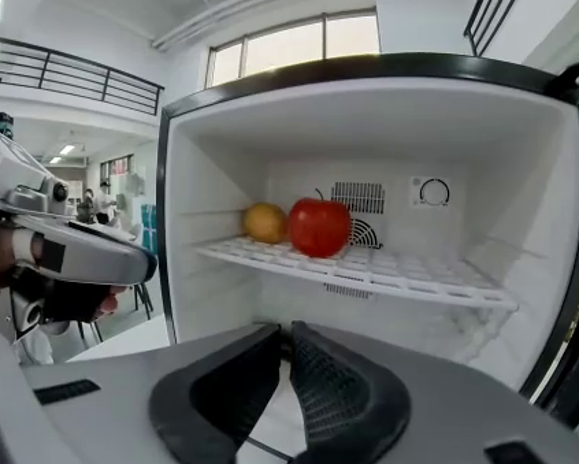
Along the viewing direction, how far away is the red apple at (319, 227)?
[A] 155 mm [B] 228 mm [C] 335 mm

B

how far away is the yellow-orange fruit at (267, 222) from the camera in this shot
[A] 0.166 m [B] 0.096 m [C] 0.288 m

C

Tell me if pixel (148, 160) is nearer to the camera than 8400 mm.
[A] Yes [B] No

A

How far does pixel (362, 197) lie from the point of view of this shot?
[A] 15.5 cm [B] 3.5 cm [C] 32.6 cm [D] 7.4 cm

C

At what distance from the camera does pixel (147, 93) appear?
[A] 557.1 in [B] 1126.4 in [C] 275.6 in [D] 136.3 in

D

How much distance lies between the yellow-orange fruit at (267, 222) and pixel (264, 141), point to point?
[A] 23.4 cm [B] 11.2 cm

B

